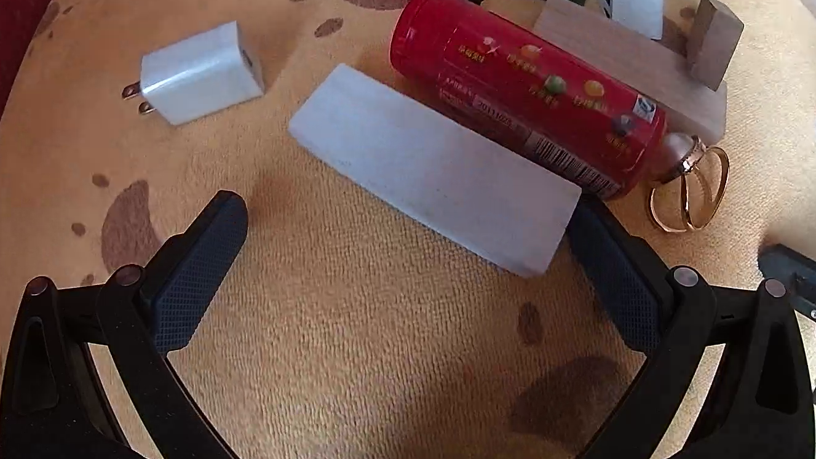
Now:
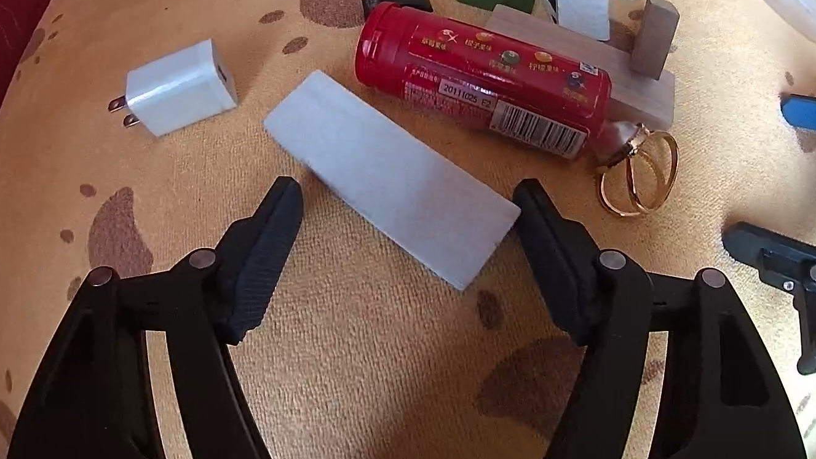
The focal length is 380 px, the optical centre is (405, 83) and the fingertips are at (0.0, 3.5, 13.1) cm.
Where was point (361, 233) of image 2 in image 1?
[402, 243]
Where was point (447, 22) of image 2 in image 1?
[492, 20]
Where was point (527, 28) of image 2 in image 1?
[579, 28]
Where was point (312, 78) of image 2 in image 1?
[342, 73]
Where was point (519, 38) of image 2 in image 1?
[569, 49]
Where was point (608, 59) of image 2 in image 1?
[664, 62]
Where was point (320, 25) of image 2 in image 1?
[356, 6]
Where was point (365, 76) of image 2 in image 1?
[402, 68]
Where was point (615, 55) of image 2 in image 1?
[668, 57]
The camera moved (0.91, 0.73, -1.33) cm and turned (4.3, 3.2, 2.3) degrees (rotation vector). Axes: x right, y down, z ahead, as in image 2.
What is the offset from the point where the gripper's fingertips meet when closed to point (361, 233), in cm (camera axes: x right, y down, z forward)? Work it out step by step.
Match in image 1: (402, 243)
Lens distortion: small
Corrected for the turn = (402, 243) rotated by (-4.3, -3.2, -2.3) degrees = (388, 278)
Parallax in y = 278 - 233 = 45 px
Pixels from centre = 278 - 83 = 195 px
Depth = (focal length * move down - pixels from centre * move ahead) / parallax = (380 * 0.73 - 195 * (-1.33)) / 45 = (277.4 - (-259.35)) / 45 = 536.75 / 45 = 11.9 cm
Right of the camera: about -1.5 cm
Down from the camera: about 5.0 cm
From the fingertips = (right, down, depth) - fingertips = (-1.5, 5.0, 11.9) - (0.0, 3.5, 13.1) = (-1.5, 1.5, -1.2) cm
Between the fingers? maybe
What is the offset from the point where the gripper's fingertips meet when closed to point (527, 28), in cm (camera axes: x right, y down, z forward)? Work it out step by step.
Match in image 1: (579, 28)
Lens distortion: too large to triangulate
Depth by eye: about 15.6 cm
Right of the camera: about 5.3 cm
Down from the camera: about -2.4 cm
From the fingertips = (right, down, depth) - fingertips = (5.3, -2.4, 15.6) - (0.0, 3.5, 13.1) = (5.3, -5.9, 2.5) cm
Between the fingers? no
